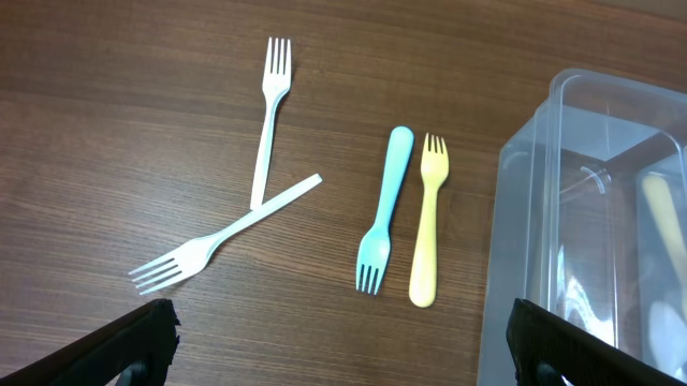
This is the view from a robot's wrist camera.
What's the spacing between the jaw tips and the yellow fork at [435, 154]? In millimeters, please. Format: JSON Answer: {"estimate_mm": 251}
